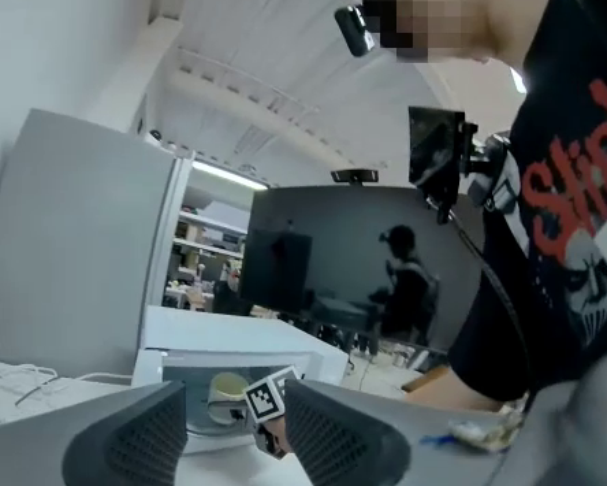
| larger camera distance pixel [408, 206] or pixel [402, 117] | pixel [402, 117] |
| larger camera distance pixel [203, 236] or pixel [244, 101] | pixel [203, 236] |
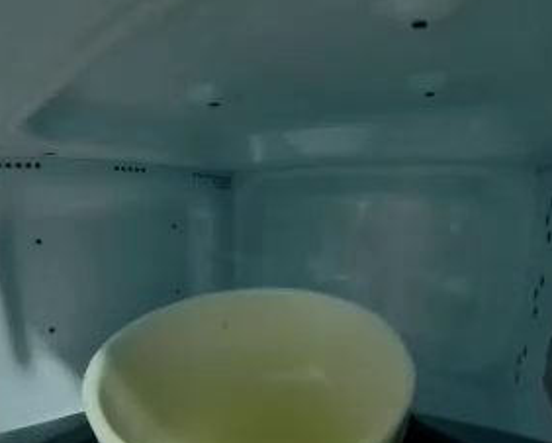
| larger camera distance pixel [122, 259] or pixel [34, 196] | pixel [122, 259] |
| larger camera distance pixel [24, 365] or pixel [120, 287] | pixel [120, 287] |
